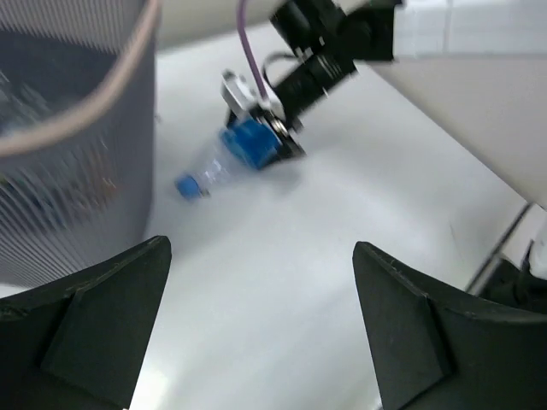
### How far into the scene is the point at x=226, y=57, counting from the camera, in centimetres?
Estimated at 69.5 centimetres.

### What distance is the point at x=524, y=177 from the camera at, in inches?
The point at x=524, y=177 sits about 27.2 inches away.

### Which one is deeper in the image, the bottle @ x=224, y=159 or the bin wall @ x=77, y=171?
The bottle is the farther one.

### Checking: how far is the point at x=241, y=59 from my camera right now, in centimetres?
It's 70.3 centimetres away.

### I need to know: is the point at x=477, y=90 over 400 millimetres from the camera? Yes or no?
yes

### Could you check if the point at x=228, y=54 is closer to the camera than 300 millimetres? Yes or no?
no

